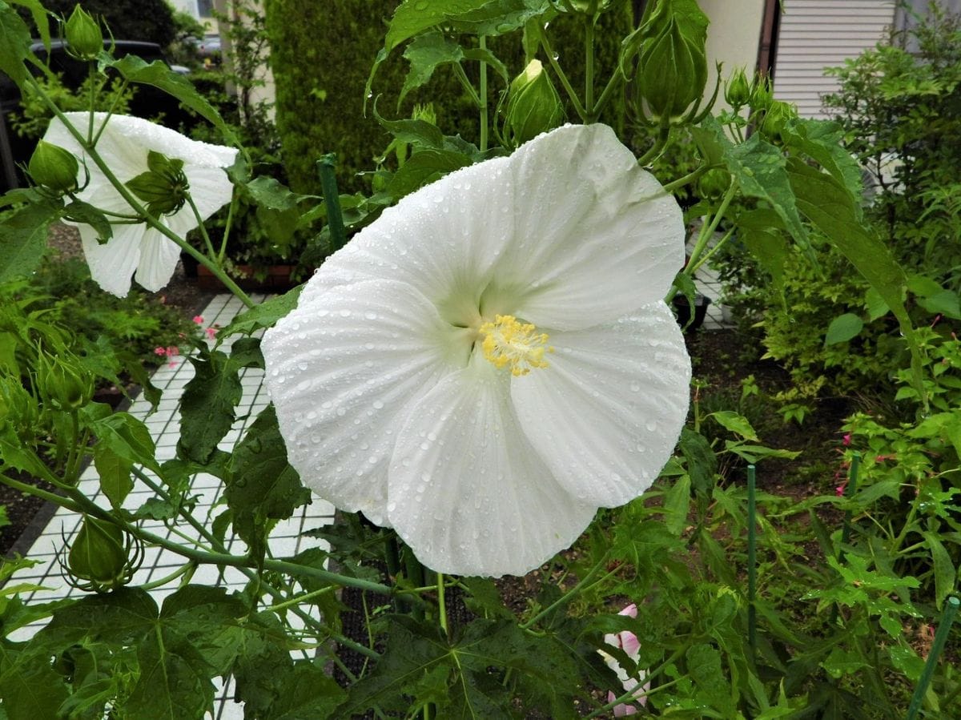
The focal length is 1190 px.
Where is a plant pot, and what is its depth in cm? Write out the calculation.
Position in the image: (249, 279)
Opposite edges: (197, 279), (295, 283)
Apparent size = sqrt((295 - 197)**2 + (283 - 279)**2) = 98 px
Actual size ~ 37.6 cm
Depth = focal length * actual size / apparent size = 1190 * 37.6 / 98 = 456.6 cm
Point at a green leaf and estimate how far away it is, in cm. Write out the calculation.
Position in the image: (855, 247)
Opposite edges: (794, 158), (924, 395)
Apparent size = sqrt((924 - 794)**2 + (395 - 158)**2) = 270 px
Actual size ~ 16.8 cm
Depth = focal length * actual size / apparent size = 1190 * 16.8 / 270 = 74.0 cm
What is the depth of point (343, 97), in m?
4.225
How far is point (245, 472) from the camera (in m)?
0.874
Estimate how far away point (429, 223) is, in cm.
76.8
